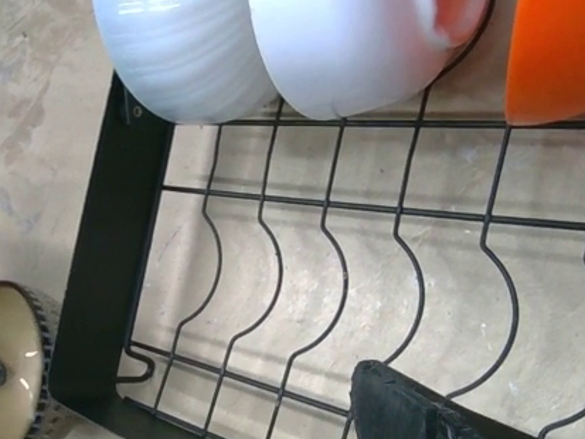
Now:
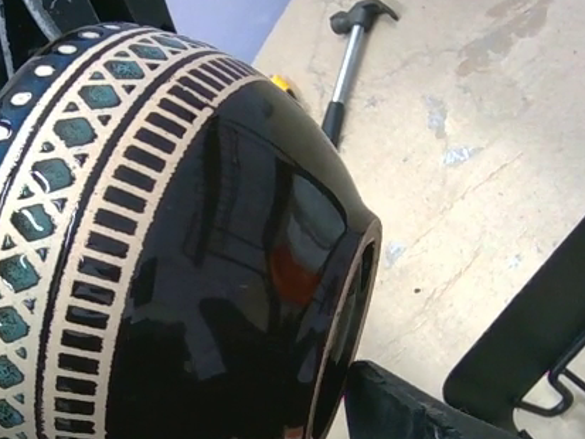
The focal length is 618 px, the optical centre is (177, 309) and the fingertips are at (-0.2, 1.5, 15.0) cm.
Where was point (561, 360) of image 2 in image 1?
[126, 337]
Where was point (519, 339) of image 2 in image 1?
[89, 335]
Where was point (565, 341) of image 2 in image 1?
[122, 323]
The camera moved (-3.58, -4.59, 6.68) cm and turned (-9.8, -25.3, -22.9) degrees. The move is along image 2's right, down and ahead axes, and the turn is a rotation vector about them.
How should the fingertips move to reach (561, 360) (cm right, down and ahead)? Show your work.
In image 1: (126, 337)
Lens distortion: small
Without the rotation = (126, 337) rotated by (9.8, 25.3, 22.9) degrees = (417, 264)
Shift in x = 417 − 561 = -144 px
Pixels from centre = 417 − 177 = 240 px
Depth = (focal length × move right − pixels from centre × move ahead) ÷ shift = (618 × (-3.58) − 240 × 6.68) ÷ (-144) = (-2212.44 − 1603.2) ÷ (-144) = -3815.64 ÷ (-144) = 26.5 cm
Right of the camera ≈ 16.7 cm
Down from the camera ≈ 2.2 cm
Offset = (right, down, depth) − fingertips = (16.7, 2.2, 26.5) − (-0.2, 1.5, 15.0) = (16.9, 0.7, 11.5) cm
Would closing now pinch that exact spot? no
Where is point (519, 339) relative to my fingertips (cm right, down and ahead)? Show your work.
In image 1: (89, 335)
Lens distortion: small
Without the rotation = (89, 335) rotated by (9.8, 25.3, 22.9) degrees = (380, 247)
Shift in x = 380 − 519 = -139 px
Pixels from centre = 380 − 177 = 203 px
Depth = (focal length × move right − pixels from centre × move ahead) ÷ shift = (618 × (-3.58) − 203 × 6.68) ÷ (-139) = (-2212.44 − 1356.04) ÷ (-139) = -3568.48 ÷ (-139) = 25.7 cm
Right of the camera ≈ 14.4 cm
Down from the camera ≈ 1.3 cm
Offset = (right, down, depth) − fingertips = (14.4, 1.3, 25.7) − (-0.2, 1.5, 15.0) = (14.6, -0.2, 10.7) cm
Would closing now pinch that exact spot? no
